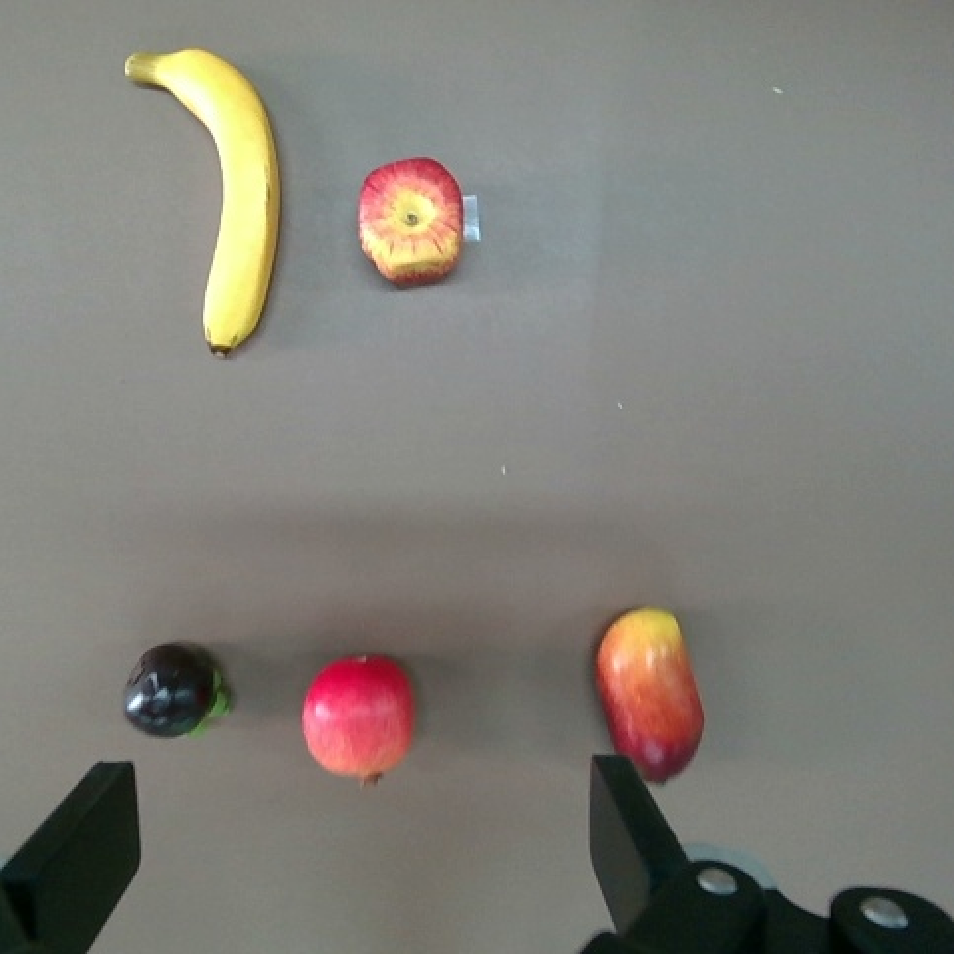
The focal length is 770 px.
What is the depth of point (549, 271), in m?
0.506
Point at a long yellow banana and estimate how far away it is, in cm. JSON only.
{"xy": [243, 199], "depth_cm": 47.0}
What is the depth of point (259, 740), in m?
0.568
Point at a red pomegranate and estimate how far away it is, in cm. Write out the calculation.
Position in the image: (358, 716)
Opposite edges: (358, 656), (358, 780)
Span in pixels = 780 - 656 = 124 px
Actual span ~ 8.0 cm
Distance = focal length * actual span / span in pixels = 770 * 8.0 / 124 = 49.7 cm
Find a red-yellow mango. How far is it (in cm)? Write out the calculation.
Position in the image: (650, 692)
Opposite edges: (627, 613), (671, 776)
Span in pixels = sqrt((671 - 627)**2 + (776 - 613)**2) = 169 px
Actual span ~ 11.2 cm
Distance = focal length * actual span / span in pixels = 770 * 11.2 / 169 = 51.0 cm
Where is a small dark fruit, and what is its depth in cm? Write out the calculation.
Position in the image: (173, 688)
Opposite edges: (124, 714), (220, 666)
Span in pixels = sqrt((220 - 124)**2 + (714 - 666)**2) = 107 px
Actual span ~ 7.0 cm
Distance = focal length * actual span / span in pixels = 770 * 7.0 / 107 = 50.4 cm
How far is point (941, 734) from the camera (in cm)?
55.3
